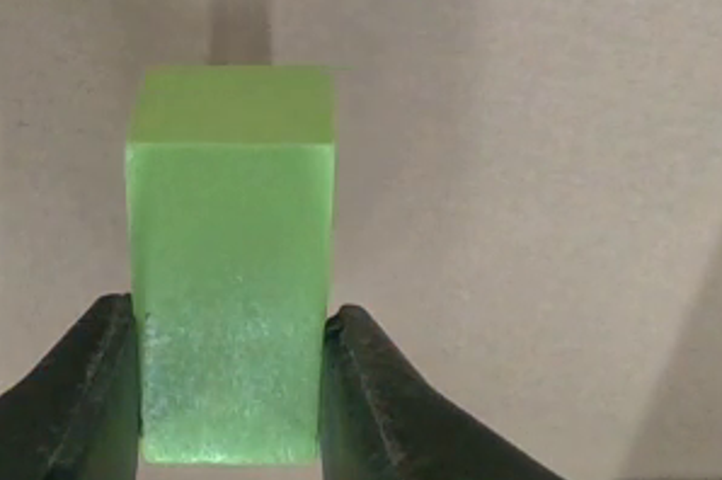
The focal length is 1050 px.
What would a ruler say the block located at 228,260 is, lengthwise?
5 centimetres.
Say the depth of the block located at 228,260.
13 centimetres.
